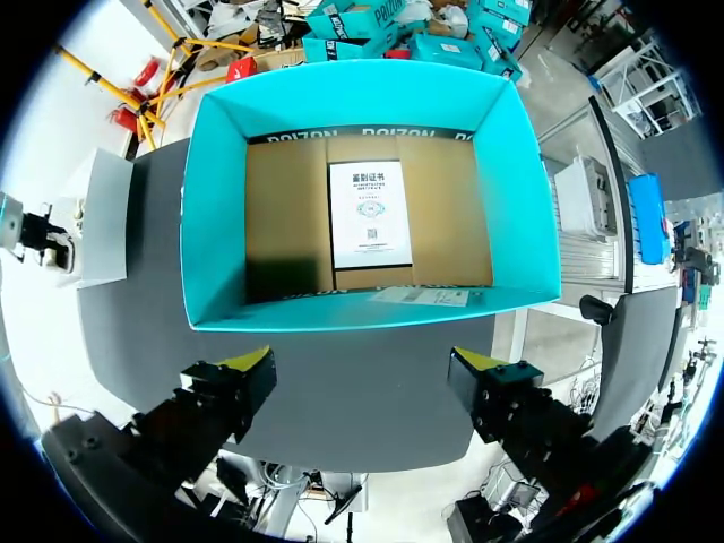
Q: Would you mind estimating how wide the paper label at column 370, row 229 is?
A: 4.4 inches.
Q: how far apart the paper label at column 370, row 229 and the teal box at column 250, row 112
A: 9.9 inches.
Q: Depth of the paper label at column 370, row 229 from the viewer?
A: 13.5 inches.
Q: What is the depth value of the teal box at column 250, row 112?
A: 9.9 inches.
